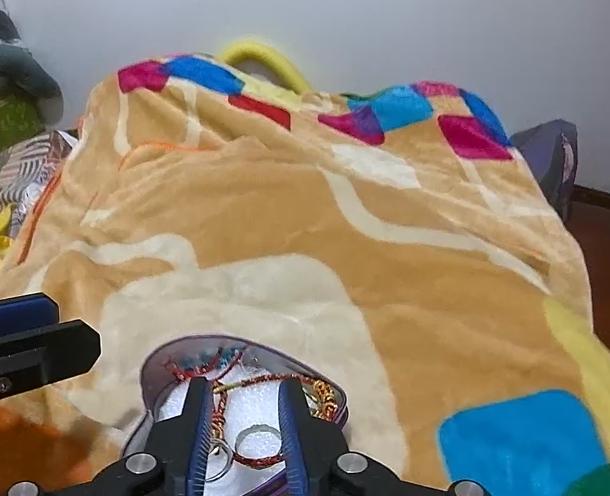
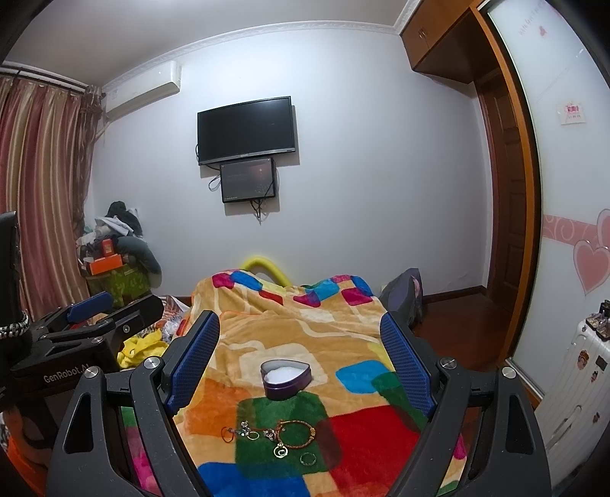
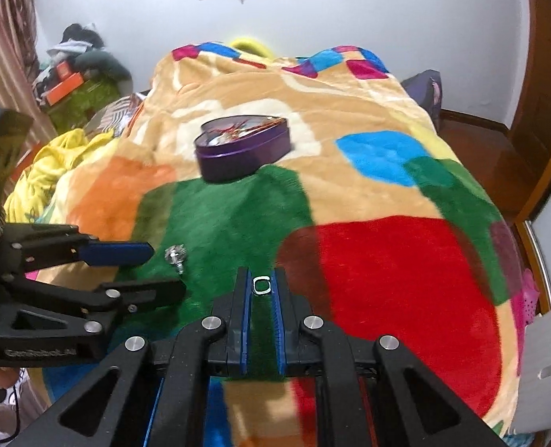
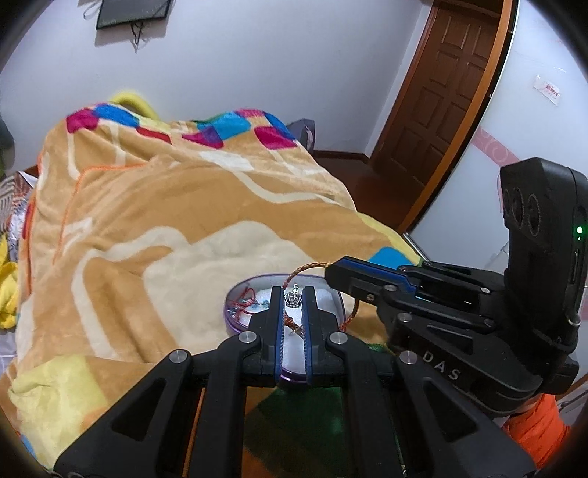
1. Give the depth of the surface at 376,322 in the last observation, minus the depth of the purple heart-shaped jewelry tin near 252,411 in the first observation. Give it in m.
0.042 m.
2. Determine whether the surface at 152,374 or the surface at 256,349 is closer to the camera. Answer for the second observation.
The surface at 152,374.
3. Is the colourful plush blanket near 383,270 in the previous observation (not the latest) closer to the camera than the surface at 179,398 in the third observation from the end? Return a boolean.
False
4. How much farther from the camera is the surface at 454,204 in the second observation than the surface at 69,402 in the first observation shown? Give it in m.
1.438 m.
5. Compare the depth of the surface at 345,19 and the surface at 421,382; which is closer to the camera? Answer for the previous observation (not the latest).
The surface at 421,382.
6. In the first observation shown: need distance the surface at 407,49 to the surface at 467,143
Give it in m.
~0.833 m.
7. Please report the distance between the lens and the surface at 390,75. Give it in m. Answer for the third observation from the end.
~1.404 m.
